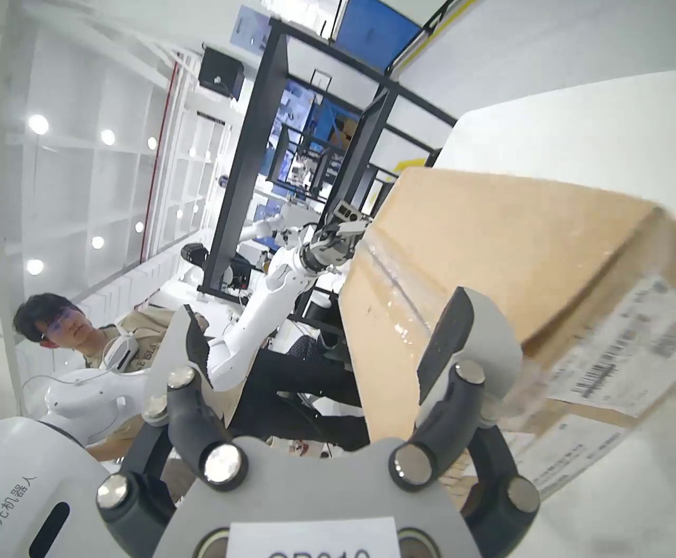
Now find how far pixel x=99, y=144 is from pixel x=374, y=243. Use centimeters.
588.6 cm

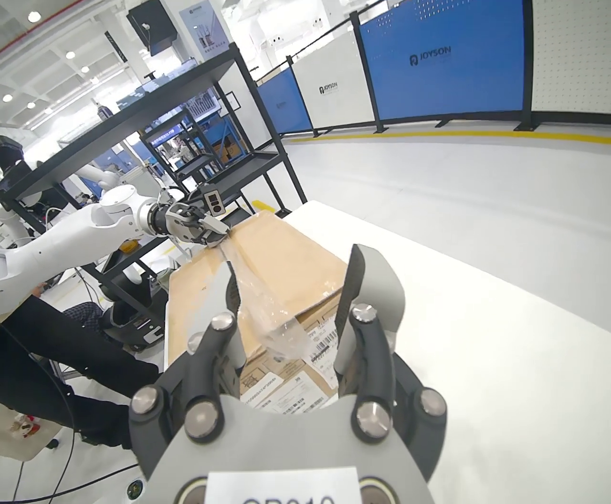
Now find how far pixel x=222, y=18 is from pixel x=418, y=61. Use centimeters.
250.0 cm

